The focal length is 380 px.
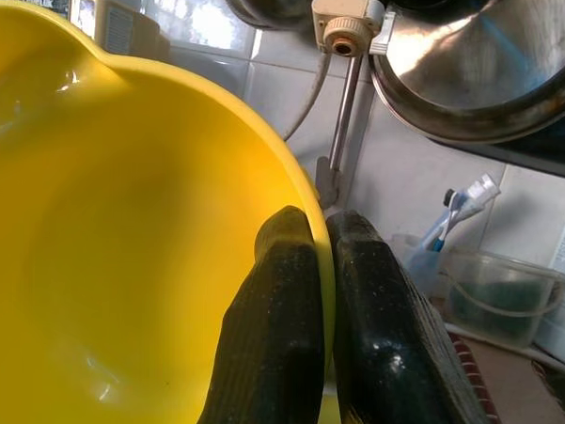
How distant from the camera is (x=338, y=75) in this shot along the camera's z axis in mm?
544

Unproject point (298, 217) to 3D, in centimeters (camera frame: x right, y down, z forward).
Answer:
(0.3, 0.1, 8.1)

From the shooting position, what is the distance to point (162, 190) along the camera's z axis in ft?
0.42

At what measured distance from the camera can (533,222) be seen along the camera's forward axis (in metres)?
0.50

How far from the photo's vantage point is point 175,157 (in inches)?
4.76

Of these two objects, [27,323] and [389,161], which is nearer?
[27,323]

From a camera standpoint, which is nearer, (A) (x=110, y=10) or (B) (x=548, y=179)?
(A) (x=110, y=10)

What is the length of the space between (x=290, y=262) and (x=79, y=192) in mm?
101

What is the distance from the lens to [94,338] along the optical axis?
0.453 ft

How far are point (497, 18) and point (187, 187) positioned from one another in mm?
439

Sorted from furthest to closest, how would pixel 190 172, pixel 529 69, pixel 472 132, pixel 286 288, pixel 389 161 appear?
1. pixel 389 161
2. pixel 472 132
3. pixel 529 69
4. pixel 190 172
5. pixel 286 288

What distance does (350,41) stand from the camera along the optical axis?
1.119 feet

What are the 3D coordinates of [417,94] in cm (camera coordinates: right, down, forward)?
(16.6, -14.5, 45.9)

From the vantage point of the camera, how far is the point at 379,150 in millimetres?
540

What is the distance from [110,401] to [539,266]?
0.54 meters

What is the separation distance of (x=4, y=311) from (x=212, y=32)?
55.1cm

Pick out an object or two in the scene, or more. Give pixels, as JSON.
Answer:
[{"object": "bowl", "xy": [124, 245]}]

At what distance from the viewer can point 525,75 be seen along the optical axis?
1.314 feet
